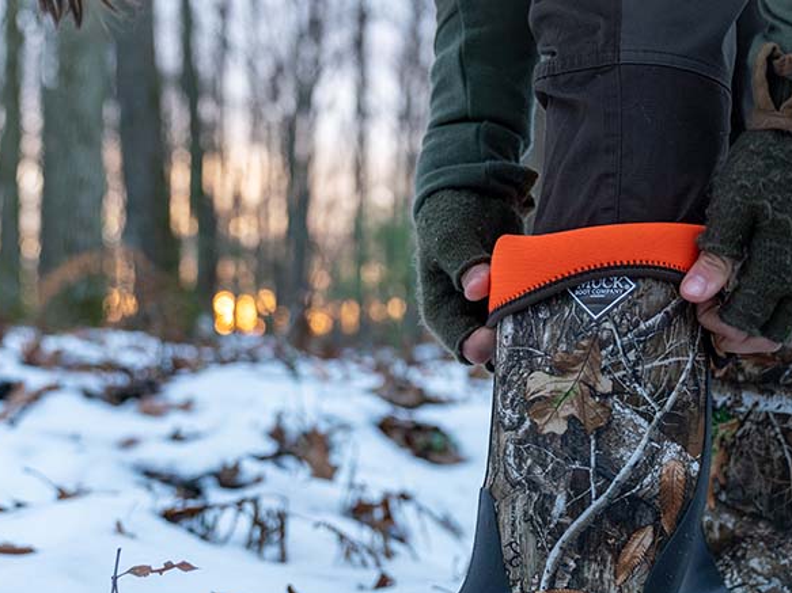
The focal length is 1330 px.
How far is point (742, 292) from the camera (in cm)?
98.3
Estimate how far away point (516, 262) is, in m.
1.01
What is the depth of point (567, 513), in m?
0.96
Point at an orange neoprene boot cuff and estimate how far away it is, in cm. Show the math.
Position in the image: (586, 258)
Endpoints: (493, 277), (703, 228)
Size in pixels = √((703 - 493)² + (277 - 228)²) = 216 px
Physical size ≈ 15.8 cm
Distance from the camera = focal length × physical size / size in pixels = 1330 × 15.8 / 216 = 97.3 cm
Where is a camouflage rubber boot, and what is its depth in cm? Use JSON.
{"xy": [565, 506], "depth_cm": 96.3}
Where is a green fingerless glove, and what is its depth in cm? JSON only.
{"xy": [781, 225], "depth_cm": 96.7}
